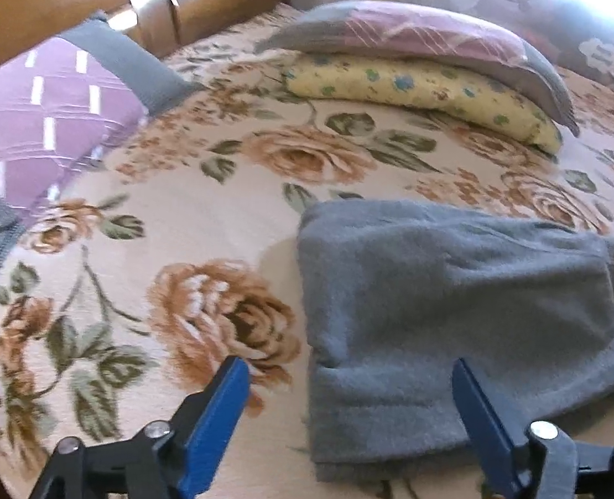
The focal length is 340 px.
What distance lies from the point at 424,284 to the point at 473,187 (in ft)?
0.828

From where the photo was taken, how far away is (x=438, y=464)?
17.8 centimetres

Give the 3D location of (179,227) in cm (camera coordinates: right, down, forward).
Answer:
(-14.5, -2.6, 36.7)

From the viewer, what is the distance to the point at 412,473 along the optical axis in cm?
17.7

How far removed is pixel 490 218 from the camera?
0.266 meters

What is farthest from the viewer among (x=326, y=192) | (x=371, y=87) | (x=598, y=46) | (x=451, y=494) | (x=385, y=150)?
(x=598, y=46)

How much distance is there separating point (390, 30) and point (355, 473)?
593 millimetres

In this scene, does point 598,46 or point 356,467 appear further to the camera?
point 598,46

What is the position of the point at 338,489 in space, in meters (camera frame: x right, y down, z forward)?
(0.015, 0.153, 0.178)

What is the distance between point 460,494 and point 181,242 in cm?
34.2

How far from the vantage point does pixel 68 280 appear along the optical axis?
307mm

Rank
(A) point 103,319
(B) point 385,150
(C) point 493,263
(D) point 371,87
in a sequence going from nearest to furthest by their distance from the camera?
(C) point 493,263 → (A) point 103,319 → (B) point 385,150 → (D) point 371,87

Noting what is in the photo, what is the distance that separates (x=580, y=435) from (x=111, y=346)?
1.335 ft

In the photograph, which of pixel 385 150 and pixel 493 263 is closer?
pixel 493 263

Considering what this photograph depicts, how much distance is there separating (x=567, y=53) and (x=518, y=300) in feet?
5.379

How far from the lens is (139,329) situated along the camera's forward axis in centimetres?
27.3

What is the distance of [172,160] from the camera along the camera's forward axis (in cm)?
46.9

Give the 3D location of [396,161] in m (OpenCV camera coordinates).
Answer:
(0.119, -0.121, 0.444)

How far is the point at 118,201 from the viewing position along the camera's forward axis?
0.407 meters

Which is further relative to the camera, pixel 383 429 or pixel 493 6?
pixel 493 6

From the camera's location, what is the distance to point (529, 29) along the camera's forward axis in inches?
41.87

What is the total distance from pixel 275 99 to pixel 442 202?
1.228 ft

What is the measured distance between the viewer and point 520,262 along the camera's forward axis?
23.8 centimetres
